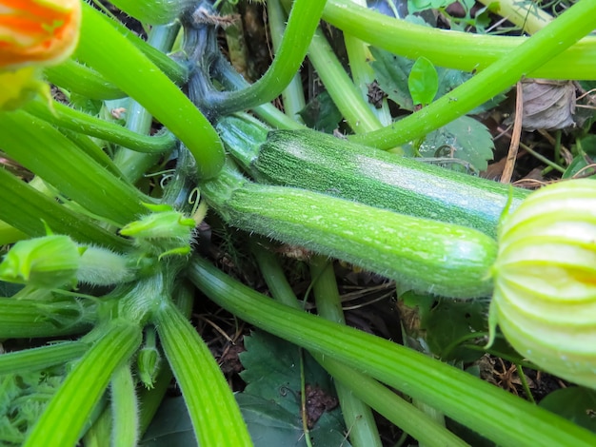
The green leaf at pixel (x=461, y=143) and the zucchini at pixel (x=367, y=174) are 5.2 inches apart.
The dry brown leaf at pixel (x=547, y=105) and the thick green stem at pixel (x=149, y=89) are 13.0 inches apart.
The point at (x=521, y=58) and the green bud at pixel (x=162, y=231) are 8.8 inches apart.
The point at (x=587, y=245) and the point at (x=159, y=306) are 9.9 inches apart.
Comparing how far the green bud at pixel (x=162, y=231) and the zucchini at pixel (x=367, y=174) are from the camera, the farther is the zucchini.
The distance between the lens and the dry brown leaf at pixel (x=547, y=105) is 26.5 inches.
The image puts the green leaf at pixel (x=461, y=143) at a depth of 25.8 inches.
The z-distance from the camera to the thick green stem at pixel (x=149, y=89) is 18.4 inches.
